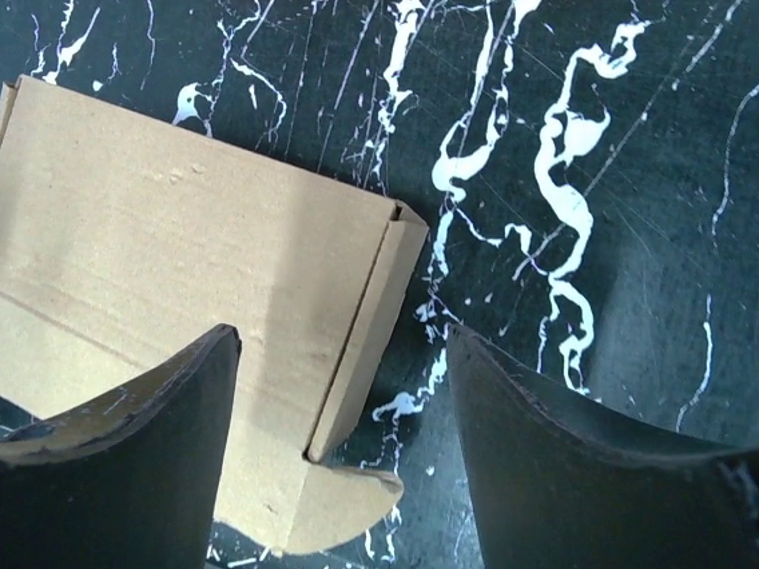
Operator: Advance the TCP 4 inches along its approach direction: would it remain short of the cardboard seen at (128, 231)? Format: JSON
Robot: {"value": false}
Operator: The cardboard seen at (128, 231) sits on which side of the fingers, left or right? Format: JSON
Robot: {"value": "left"}
